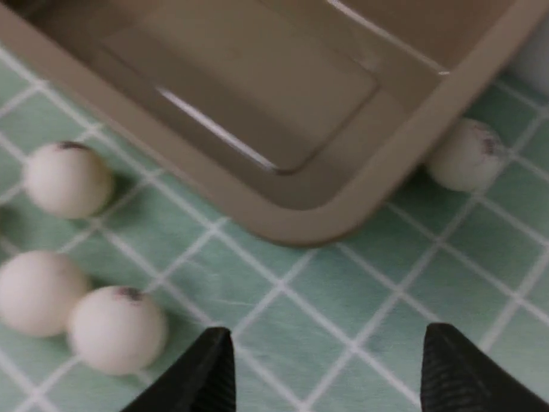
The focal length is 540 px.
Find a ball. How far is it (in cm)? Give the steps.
Location: (118, 324)
Endpoints: (86, 296), (149, 364)
Span in the image = sqrt((149 - 86)^2 + (364 - 296)^2) = 93 px
Real span ≈ 4.2 cm
Depth = focal length * real span / span in the image = 540 * 4.2 / 93 = 24.4 cm
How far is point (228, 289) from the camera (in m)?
0.279
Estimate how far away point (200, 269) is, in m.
0.282
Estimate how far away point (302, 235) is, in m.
0.190
